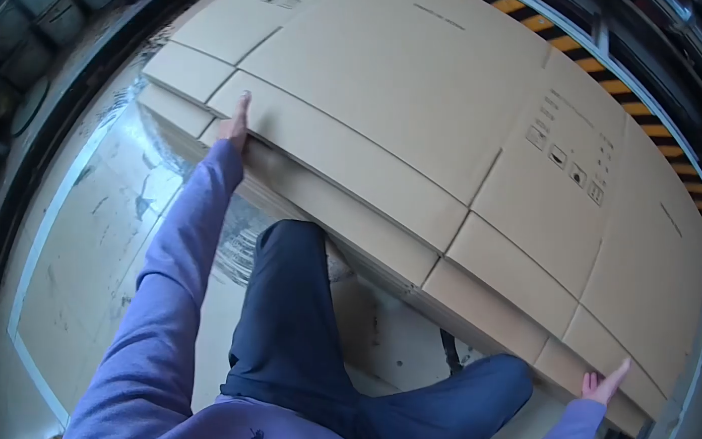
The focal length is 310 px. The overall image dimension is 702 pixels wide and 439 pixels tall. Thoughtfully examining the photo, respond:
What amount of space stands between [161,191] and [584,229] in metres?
1.111

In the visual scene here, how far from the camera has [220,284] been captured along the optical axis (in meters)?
0.748

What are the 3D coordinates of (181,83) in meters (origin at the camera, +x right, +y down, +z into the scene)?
(-0.380, -0.320, 0.579)

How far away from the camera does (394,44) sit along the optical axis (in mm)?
592

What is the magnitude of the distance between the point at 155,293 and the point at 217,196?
0.578 ft

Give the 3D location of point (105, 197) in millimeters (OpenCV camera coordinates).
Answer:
(-827, -99, 802)

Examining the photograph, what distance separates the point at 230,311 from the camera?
717 millimetres

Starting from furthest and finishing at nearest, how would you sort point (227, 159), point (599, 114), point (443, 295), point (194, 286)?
point (599, 114), point (443, 295), point (227, 159), point (194, 286)

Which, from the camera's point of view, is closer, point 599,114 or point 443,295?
point 443,295

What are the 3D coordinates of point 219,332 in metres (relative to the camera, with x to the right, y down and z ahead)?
(-0.337, 0.284, 0.702)

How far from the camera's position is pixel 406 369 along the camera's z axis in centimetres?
71.2

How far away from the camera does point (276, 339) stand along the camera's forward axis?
461mm

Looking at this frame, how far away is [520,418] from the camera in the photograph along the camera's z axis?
0.655m

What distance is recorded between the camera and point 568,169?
526 millimetres

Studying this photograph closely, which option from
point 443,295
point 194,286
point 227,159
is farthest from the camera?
point 443,295

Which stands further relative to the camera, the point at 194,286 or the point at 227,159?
the point at 227,159

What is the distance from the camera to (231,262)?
2.516 ft

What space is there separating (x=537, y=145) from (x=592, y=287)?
1.020ft

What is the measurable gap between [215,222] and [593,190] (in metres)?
0.725

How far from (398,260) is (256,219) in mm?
440

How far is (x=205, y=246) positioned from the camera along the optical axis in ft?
1.137

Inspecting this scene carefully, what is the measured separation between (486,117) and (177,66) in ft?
2.311
